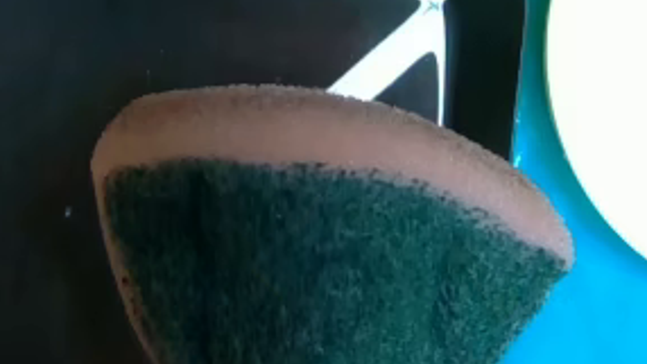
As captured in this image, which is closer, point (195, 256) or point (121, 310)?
point (195, 256)

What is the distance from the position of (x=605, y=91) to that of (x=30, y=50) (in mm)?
212

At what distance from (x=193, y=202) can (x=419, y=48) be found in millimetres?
217

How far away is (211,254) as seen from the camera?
7.6 cm

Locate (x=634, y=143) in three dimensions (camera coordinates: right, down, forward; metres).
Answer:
(0.120, -0.015, 0.289)

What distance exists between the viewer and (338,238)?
0.075 meters

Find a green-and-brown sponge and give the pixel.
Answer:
(322, 286)

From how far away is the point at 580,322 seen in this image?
296 mm

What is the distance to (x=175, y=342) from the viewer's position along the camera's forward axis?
80 mm

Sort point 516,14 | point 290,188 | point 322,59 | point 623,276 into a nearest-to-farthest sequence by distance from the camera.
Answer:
point 290,188 < point 516,14 < point 322,59 < point 623,276

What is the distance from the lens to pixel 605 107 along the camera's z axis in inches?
11.20

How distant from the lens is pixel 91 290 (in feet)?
0.868

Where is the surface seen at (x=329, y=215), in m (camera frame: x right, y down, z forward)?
(0.000, 0.003, 0.075)

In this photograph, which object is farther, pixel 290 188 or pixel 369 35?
pixel 369 35

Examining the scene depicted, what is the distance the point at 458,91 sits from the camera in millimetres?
282

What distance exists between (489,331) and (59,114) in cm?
21.3

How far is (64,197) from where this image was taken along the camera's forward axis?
10.28 inches

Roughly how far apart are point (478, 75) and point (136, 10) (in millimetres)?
125
